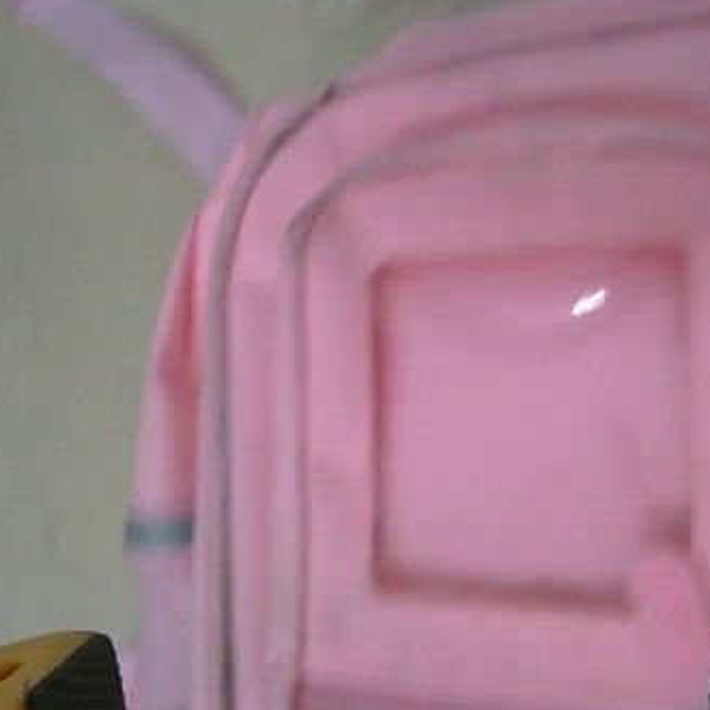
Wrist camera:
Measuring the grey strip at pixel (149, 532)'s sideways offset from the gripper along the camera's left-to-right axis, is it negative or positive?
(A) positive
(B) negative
B
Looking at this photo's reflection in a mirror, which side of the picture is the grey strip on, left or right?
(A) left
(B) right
B
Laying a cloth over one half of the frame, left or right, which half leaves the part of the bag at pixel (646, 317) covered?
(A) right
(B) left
A
